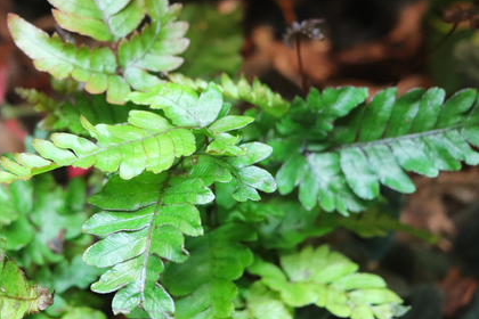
**Need to know the nearer one: the thin stick at (x=301, y=66) or the pinnate leaf at (x=144, y=238).**
pinnate leaf

**Jaw opening for the thin stick at (x=301, y=66)? (in mm) Just the number.**
2

**Before I do anything, I need to know how wide the pinnate leaf at (x=144, y=238) is. (in mm) Just the number.**
37

